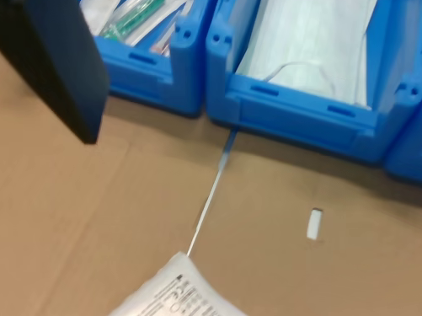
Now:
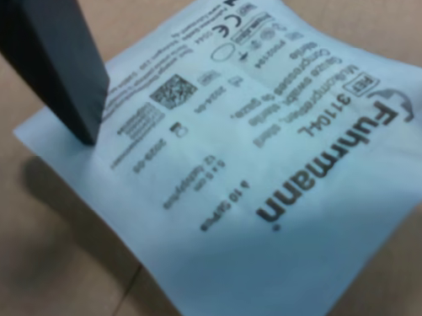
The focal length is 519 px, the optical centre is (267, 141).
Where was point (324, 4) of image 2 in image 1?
[221, 232]
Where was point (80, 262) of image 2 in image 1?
out of view
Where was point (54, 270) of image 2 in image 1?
out of view
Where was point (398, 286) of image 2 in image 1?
out of view
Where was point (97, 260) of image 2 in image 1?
out of view
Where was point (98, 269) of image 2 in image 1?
out of view
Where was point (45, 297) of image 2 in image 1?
out of view
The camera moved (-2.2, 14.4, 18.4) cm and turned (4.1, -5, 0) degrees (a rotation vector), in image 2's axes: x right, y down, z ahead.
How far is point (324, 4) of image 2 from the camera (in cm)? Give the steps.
Same point in image 1: (221, 232)
Lens distortion: small
Without the rotation = (221, 232) rotated by (-4.1, 5, 0) degrees = (266, 270)
Disparity in y = 270 - 4 = 266 px
Pixels from centre = 270 - 141 = 129 px
Depth = (focal length * move down - pixels from centre * move ahead) / disparity = (519 * 14.4 - 129 * 18.4) / 266 = (7473.6 - 2373.6) / 266 = 5100 / 266 = 19.2 cm
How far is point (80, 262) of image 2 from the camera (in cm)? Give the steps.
Same point in image 1: out of view, so can't triangulate
Estimated depth ≈ 11.5 cm
